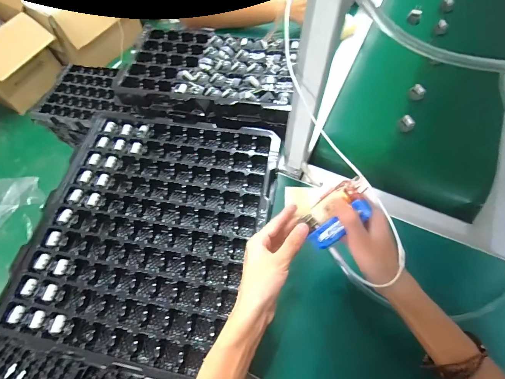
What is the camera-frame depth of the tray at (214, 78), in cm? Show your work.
Edges: (121, 68), (292, 94)
Physical size parallel to the image plane: about 34.1 cm
Size in pixels = sqrt((292 - 121)^2 + (94 - 68)^2) = 173 px
Focal length: about 290 px
Distance = focal length * physical size / size in pixels = 290 * 34.1 / 173 = 57.2 cm
